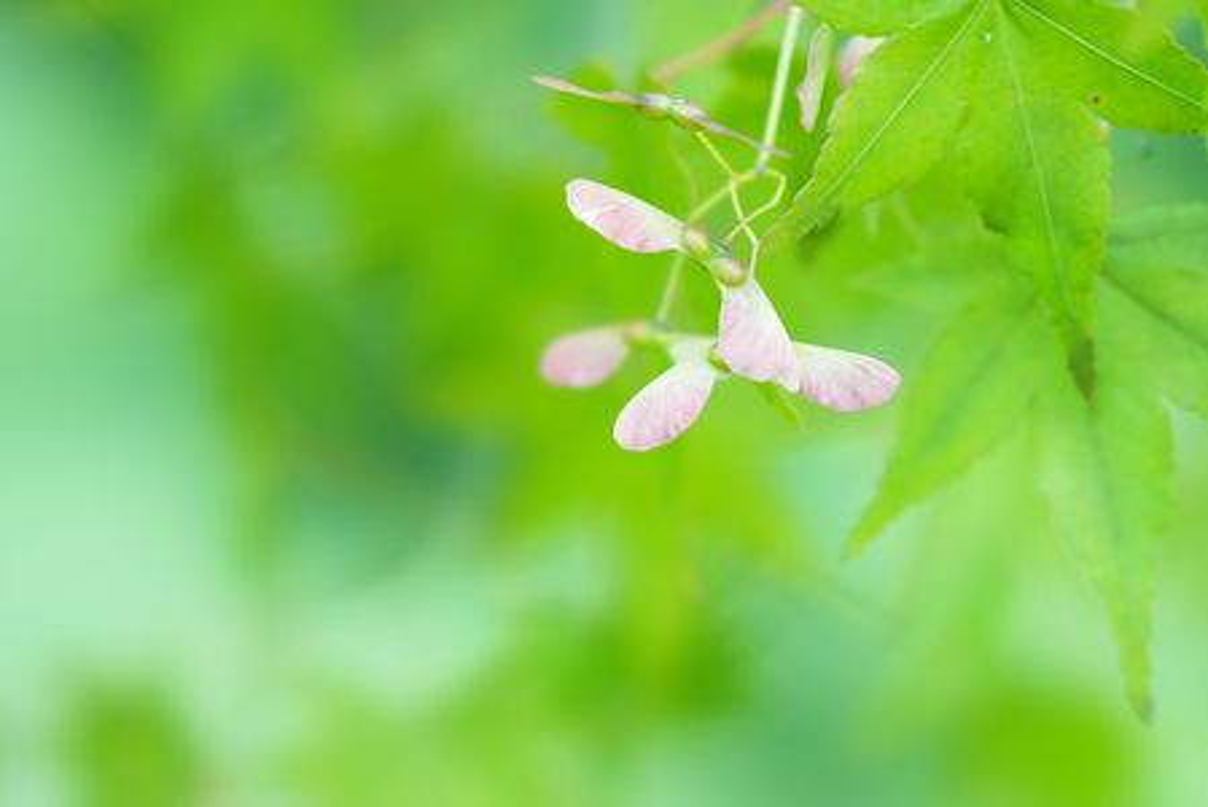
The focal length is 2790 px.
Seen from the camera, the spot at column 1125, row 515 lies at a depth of 0.348 meters.
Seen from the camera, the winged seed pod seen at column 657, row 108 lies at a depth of 0.324 meters.
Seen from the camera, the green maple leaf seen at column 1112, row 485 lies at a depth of 0.349 meters.
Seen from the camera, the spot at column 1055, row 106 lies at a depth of 0.326 meters.
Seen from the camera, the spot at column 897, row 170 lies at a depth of 0.326 meters.
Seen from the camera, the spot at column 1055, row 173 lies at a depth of 0.326 meters.
